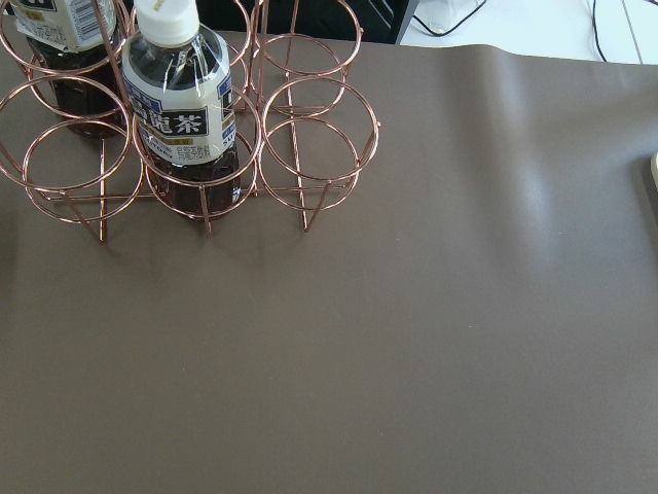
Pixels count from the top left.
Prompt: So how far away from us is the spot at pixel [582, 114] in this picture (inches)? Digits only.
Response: 22.0

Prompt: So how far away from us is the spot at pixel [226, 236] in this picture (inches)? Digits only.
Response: 17.0

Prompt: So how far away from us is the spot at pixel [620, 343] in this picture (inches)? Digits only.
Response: 19.0

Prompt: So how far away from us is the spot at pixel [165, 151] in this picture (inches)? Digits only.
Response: 12.4

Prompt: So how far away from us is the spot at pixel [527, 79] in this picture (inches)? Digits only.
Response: 21.9

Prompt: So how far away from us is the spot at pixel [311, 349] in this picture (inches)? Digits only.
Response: 16.5

